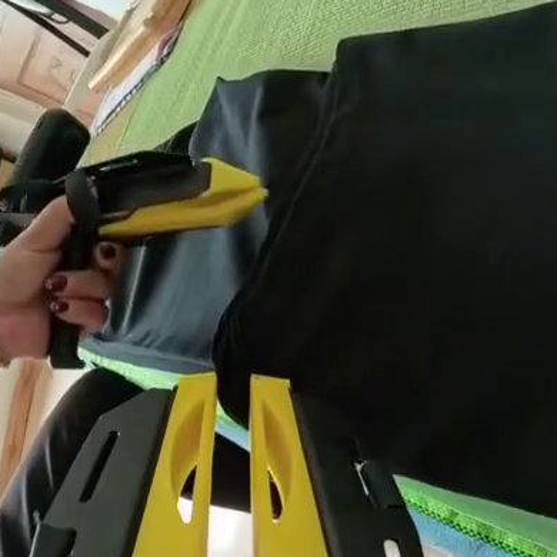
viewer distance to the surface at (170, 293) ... 460 millimeters
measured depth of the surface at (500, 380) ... 194 millimeters
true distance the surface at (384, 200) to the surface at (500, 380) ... 147 millimeters
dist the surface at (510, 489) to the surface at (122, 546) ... 193 millimeters
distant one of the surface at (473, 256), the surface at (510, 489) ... The surface at (473, 256)
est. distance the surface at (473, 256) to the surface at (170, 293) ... 333 millimeters
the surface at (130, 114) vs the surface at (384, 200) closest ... The surface at (384, 200)
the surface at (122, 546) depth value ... 58 millimeters
